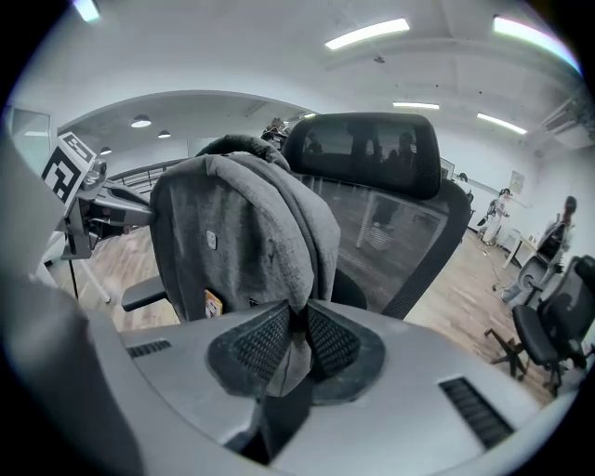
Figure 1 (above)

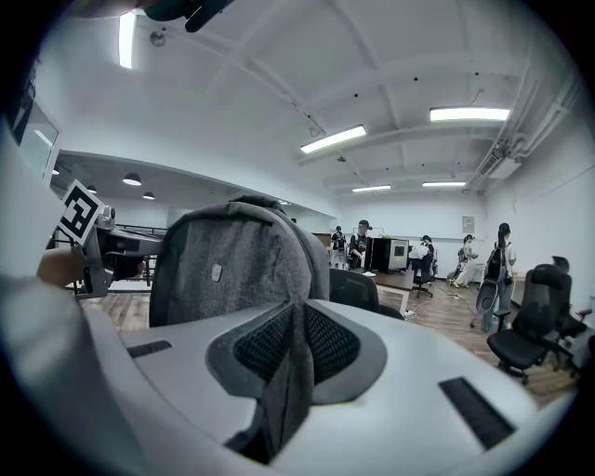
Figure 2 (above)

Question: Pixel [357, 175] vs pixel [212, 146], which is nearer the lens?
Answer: pixel [212, 146]

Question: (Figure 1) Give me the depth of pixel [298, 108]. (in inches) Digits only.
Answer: 107.1

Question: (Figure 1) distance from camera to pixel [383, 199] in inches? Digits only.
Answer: 11.1

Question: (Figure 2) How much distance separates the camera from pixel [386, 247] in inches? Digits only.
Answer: 69.7

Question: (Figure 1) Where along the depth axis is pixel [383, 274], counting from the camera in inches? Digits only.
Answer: 11.1

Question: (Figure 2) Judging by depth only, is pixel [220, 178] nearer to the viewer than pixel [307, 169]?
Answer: yes

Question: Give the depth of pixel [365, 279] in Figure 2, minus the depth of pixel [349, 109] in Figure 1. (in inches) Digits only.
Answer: -116.0

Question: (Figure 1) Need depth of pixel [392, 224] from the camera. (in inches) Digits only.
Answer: 10.8

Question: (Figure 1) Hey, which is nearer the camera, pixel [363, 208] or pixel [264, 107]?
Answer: pixel [363, 208]

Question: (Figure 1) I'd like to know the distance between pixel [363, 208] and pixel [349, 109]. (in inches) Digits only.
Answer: 201.1

